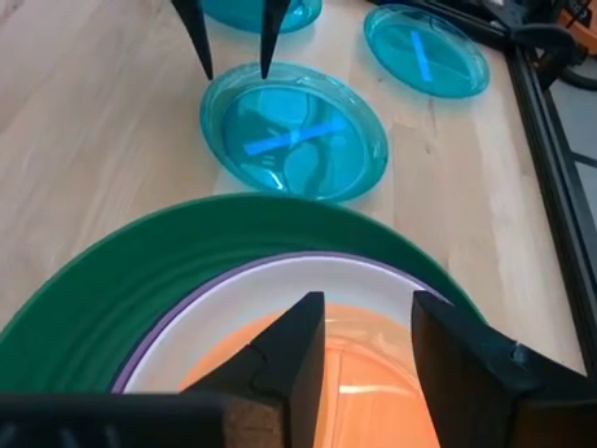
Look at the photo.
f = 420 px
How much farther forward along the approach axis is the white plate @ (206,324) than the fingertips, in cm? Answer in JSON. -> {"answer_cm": 6.6}
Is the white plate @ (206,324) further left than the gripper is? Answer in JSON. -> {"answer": true}
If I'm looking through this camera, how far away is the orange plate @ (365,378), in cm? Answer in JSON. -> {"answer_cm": 20.6}
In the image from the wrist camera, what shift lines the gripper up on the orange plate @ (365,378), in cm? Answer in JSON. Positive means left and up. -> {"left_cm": -1.0, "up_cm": -8.2}
